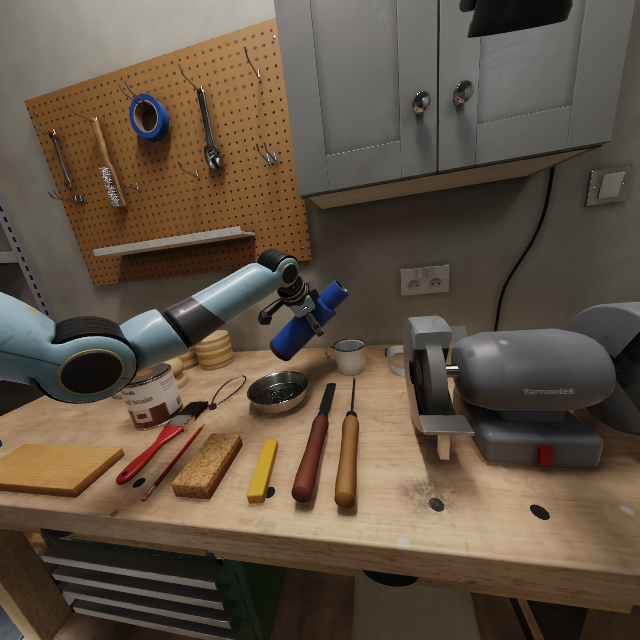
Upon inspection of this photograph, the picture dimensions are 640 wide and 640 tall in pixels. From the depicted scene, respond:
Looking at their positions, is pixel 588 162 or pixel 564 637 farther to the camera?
pixel 564 637

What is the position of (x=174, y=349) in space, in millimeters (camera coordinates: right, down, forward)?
(-214, 43, 359)

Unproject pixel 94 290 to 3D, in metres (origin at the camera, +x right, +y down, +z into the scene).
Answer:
(-0.933, -0.122, 1.008)

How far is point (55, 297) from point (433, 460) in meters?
1.52

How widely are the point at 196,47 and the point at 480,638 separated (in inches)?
68.32

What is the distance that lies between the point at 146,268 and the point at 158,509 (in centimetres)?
83.0

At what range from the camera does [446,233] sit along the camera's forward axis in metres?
0.73

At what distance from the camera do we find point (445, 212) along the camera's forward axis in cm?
71.6

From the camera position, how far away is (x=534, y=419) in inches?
14.49

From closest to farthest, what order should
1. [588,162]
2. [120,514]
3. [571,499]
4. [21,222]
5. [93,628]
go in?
[571,499]
[120,514]
[588,162]
[93,628]
[21,222]

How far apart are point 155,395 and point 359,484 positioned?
47.6cm

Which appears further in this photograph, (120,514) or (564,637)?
(564,637)

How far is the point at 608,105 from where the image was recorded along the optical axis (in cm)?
43.5

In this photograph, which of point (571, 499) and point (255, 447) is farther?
point (255, 447)

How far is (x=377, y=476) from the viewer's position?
37.8cm

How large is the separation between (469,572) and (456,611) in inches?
25.83

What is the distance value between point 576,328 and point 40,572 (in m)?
1.45

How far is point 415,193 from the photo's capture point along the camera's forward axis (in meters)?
0.71

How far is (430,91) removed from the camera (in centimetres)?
47.1

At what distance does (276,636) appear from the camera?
65.7cm

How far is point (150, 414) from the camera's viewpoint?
0.55m

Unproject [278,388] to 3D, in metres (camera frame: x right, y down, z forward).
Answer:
(-0.109, 0.181, 0.642)

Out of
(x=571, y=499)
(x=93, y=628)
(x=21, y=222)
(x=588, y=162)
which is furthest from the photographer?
(x=21, y=222)
